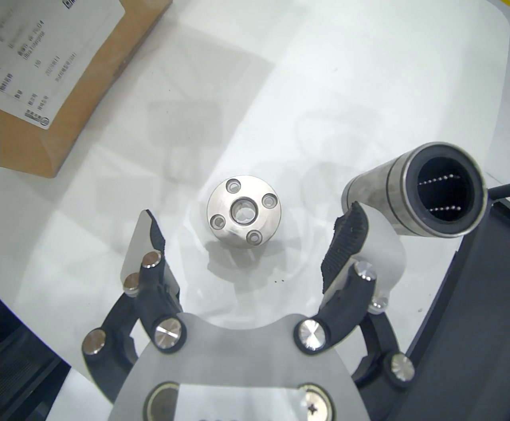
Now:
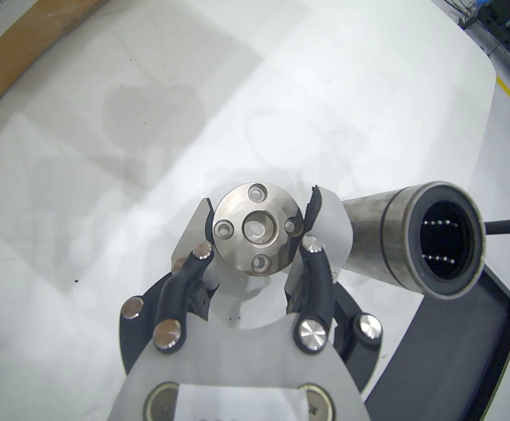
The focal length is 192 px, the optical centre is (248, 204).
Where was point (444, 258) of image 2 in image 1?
[453, 207]
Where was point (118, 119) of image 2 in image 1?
[170, 138]
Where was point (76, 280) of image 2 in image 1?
hidden
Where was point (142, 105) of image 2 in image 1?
[185, 124]
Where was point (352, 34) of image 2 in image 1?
[351, 20]
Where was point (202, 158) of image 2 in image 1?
[236, 157]
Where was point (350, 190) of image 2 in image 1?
[369, 163]
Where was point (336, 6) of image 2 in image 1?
out of view
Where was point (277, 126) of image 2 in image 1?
[293, 120]
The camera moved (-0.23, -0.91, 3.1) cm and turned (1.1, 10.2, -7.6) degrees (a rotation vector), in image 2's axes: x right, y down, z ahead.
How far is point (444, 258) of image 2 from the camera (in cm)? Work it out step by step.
In image 1: (453, 207)
Lens distortion: too large to triangulate
Depth by eye ≈ 8.6 cm
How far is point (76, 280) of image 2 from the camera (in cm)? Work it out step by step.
In image 1: hidden, so can't triangulate
Depth by eye ≈ 11.6 cm
